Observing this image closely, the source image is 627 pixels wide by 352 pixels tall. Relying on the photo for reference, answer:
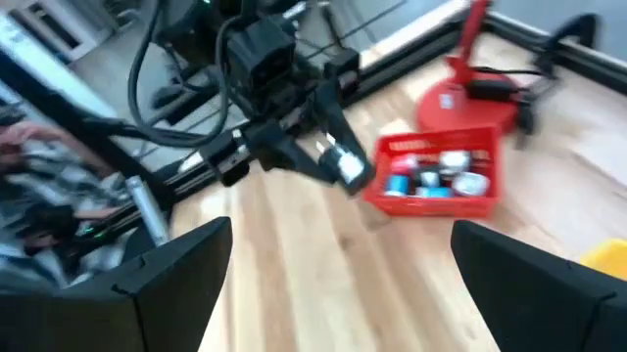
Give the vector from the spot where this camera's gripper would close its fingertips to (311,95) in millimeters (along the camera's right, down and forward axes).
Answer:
(-13, -95, 186)

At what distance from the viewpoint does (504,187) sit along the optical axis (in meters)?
0.385

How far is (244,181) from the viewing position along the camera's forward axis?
63.5 centimetres

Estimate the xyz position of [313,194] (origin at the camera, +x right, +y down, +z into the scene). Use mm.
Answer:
(-1, 27, 526)

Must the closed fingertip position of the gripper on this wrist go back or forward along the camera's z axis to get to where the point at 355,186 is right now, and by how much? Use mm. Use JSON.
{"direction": "forward", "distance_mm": 143}

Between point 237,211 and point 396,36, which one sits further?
point 396,36

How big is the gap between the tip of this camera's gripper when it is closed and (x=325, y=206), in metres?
0.388

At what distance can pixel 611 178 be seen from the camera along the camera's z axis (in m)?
0.338

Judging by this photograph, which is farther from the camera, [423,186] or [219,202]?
[219,202]

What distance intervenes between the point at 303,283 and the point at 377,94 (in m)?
0.386

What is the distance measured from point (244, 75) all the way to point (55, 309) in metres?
0.244

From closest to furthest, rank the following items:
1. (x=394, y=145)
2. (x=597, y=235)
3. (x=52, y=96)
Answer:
1. (x=597, y=235)
2. (x=394, y=145)
3. (x=52, y=96)

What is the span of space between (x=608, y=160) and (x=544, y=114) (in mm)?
101

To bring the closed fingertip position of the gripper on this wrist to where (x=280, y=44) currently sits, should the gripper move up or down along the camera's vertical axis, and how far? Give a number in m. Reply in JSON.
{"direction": "up", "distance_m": 0.126}

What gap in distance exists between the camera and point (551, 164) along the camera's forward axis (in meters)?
0.376

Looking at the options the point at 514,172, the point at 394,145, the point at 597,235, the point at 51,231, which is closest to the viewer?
the point at 597,235

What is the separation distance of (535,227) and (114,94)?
4.408 meters

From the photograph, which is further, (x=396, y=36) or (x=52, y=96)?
(x=396, y=36)

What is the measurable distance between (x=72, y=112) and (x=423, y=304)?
606mm

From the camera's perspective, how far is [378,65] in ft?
2.147

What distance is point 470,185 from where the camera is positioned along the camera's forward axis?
1.193ft

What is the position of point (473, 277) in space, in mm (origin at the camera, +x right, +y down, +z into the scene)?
(48, 30, 94)

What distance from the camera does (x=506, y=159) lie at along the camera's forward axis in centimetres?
40.7

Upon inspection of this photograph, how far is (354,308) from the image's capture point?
14.72 inches

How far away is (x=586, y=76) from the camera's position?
42.8 cm

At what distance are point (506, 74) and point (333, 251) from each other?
35.4 centimetres

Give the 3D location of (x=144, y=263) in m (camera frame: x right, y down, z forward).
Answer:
(-0.038, 0.019, 0.071)
